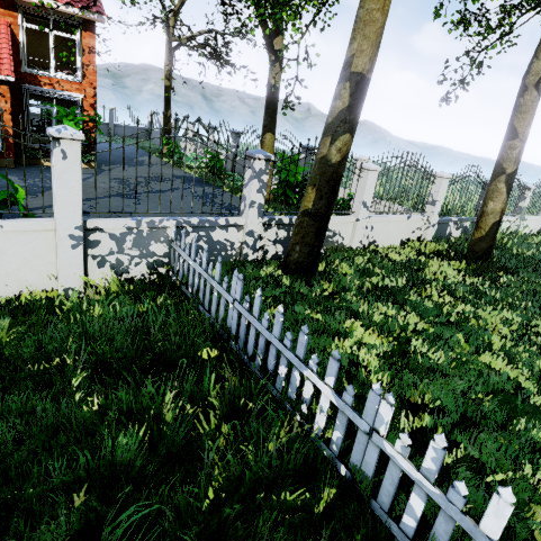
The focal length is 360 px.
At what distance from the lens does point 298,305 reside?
5934 mm

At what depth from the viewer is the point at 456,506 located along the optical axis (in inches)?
97.5

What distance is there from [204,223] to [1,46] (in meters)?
13.0

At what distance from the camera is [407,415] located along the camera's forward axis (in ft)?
13.9

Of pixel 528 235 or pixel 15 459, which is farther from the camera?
pixel 528 235

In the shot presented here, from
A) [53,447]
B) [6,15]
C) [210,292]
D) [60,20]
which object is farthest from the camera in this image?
[60,20]

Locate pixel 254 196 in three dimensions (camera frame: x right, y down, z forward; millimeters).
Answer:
(-304, -1509, 7134)

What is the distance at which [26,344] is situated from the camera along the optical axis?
4.45 meters

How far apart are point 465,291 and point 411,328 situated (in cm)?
290

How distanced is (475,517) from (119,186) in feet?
47.3

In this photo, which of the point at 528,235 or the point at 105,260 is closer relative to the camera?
the point at 105,260

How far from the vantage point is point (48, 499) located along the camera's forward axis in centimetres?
297

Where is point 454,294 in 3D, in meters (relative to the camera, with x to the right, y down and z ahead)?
(3.93, 0.48, 7.54)

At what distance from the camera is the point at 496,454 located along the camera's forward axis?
362 cm

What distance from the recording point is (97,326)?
484cm

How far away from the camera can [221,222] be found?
707 cm

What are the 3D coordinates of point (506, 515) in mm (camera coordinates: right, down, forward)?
(1430, 1470, 2205)

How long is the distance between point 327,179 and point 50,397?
17.0 feet

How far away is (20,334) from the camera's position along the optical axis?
15.2ft

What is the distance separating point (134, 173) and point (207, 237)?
1191 cm

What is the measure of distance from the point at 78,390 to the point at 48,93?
639 inches

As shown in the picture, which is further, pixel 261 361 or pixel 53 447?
pixel 261 361

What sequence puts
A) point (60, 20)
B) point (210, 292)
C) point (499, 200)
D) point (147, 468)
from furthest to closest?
point (60, 20) > point (499, 200) > point (210, 292) > point (147, 468)
